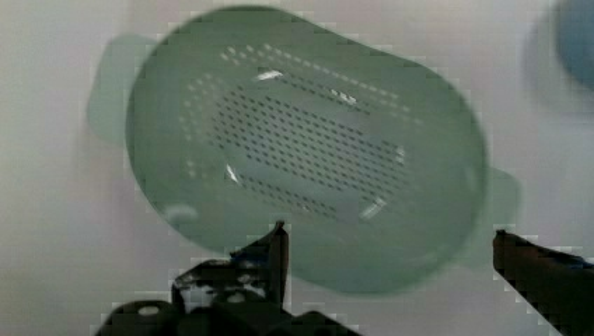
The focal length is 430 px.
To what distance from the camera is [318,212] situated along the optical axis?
0.312m

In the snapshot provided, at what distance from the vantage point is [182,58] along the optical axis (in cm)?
31.0

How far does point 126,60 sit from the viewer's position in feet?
0.970

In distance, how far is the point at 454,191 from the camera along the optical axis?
0.313 meters

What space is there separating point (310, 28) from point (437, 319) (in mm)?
240

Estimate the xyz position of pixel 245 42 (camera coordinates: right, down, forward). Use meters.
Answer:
(-0.042, -0.087, 0.312)

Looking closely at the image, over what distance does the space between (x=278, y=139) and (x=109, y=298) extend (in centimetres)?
16.2

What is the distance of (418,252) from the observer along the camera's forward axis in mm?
319

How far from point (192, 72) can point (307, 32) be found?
0.286ft

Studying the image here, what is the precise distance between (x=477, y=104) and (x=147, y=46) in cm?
23.5

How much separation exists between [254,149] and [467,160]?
15.4cm

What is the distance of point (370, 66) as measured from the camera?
0.309 meters

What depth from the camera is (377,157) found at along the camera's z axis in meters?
0.310

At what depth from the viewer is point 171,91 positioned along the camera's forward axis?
310 millimetres

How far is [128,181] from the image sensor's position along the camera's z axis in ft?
0.984

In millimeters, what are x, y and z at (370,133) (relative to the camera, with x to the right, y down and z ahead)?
(48, -21, 310)

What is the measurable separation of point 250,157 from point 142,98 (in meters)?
0.088

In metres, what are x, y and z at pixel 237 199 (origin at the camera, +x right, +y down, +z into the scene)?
(-0.048, 0.026, 0.314)
